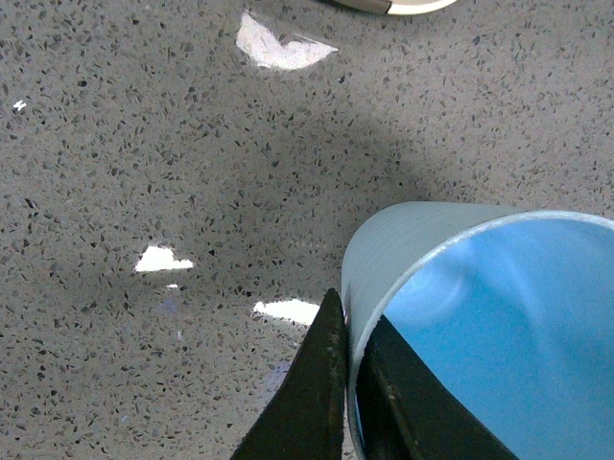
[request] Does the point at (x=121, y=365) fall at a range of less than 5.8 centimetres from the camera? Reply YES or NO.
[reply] NO
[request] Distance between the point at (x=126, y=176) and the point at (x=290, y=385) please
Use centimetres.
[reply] My estimate is 10.5 centimetres.
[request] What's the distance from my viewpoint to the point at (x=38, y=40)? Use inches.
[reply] Its depth is about 5.0 inches.
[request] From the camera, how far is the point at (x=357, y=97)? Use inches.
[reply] Around 6.1 inches.
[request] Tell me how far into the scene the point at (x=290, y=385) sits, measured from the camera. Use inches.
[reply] 2.7 inches or so.
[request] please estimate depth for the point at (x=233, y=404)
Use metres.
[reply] Estimated at 0.156 metres.
